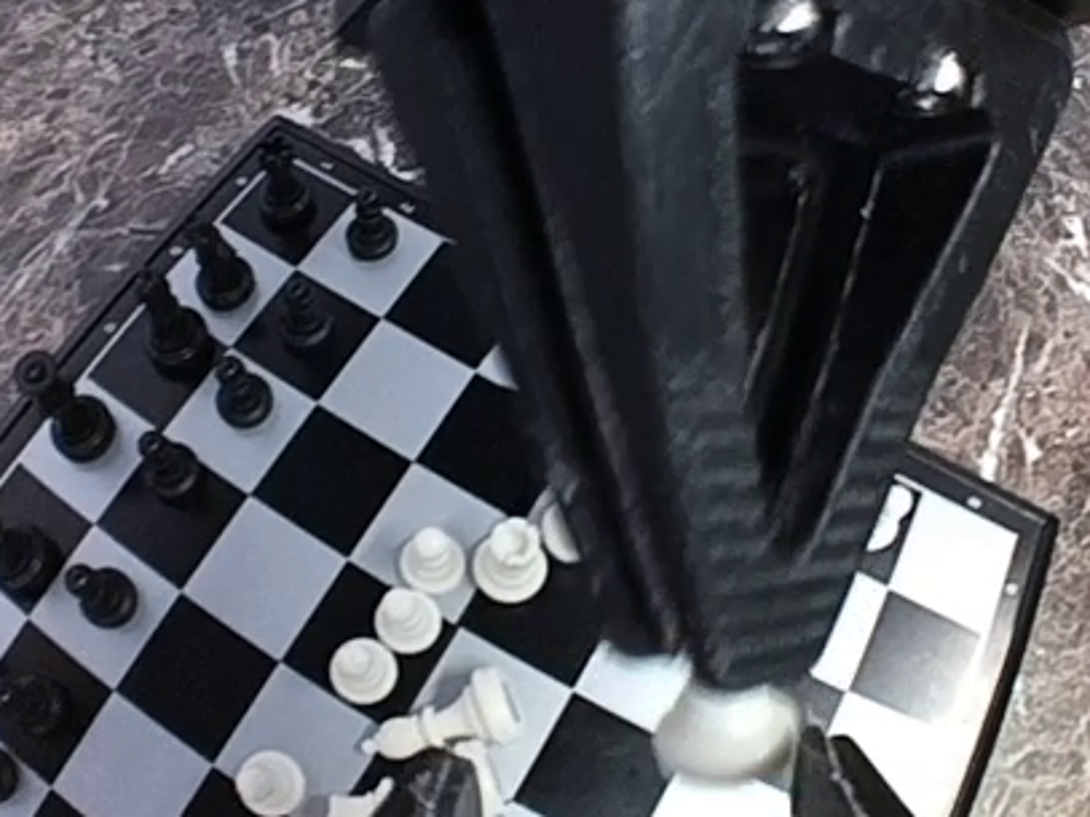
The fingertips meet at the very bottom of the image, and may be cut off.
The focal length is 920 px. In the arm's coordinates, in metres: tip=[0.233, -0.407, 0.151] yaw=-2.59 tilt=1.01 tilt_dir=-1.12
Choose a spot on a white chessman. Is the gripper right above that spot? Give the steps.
White chessman: pixel (488, 713)
Spot straight below the gripper: (556, 809)
Gap right in the picture: about -0.017 m
Gap up in the picture: about 0.021 m
Picture right, in the arm's axes = (cos(yaw), sin(yaw)) = (cos(-2.59), sin(-2.59)) = (-0.852, -0.524)
Picture up, in the arm's axes = (-sin(yaw), cos(yaw)) = (0.524, -0.852)
Move = gap right * picture right + gap up * picture up = -0.017 * (-0.852, -0.524) + 0.021 * (0.524, -0.852) = (0.025, -0.009) m
Target = tip + move = (0.233, -0.407) + (0.025, -0.009) = (0.258, -0.416) m
Distance to move = sqrt(0.025^2 + (-0.009)^2) = 0.027 m
Lined up (within 0.02 m)? 0.027 >= 0.02, so no
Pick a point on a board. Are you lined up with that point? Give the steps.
Board: pixel (386, 440)
Spot straight below the gripper: (556, 809)
Gap right in the picture: about -0.047 m
Gap up in the picture: about 0.092 m
Picture right, in the arm's axes = (cos(yaw), sin(yaw)) = (cos(-2.59), sin(-2.59)) = (-0.852, -0.524)
Picture up, in the arm's axes = (-sin(yaw), cos(yaw)) = (0.524, -0.852)
Move = gap right * picture right + gap up * picture up = -0.047 * (-0.852, -0.524) + 0.092 * (0.524, -0.852) = (0.088, -0.054) m
Target = tip + move = (0.233, -0.407) + (0.088, -0.054) = (0.321, -0.461) m
Distance to move = sqrt(0.088^2 + (-0.054)^2) = 0.103 m
Lined up (within 0.02 m)? 0.103 >= 0.02, so no
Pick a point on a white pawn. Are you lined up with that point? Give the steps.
White pawn: pixel (512, 566)
Spot straight below the gripper: (556, 809)
Gap right in the picture: about -0.012 m
Gap up in the picture: about 0.058 m
Picture right, in the arm's axes = (cos(yaw), sin(yaw)) = (cos(-2.59), sin(-2.59)) = (-0.852, -0.524)
Picture up, in the arm's axes = (-sin(yaw), cos(yaw)) = (0.524, -0.852)
Move = gap right * picture right + gap up * picture up = -0.012 * (-0.852, -0.524) + 0.058 * (0.524, -0.852) = (0.041, -0.043) m
Target = tip + move = (0.233, -0.407) + (0.041, -0.043) = (0.274, -0.450) m
Distance to move = sqrt(0.041^2 + (-0.043)^2) = 0.059 m
Lined up (within 0.02 m)? 0.059 >= 0.02, so no
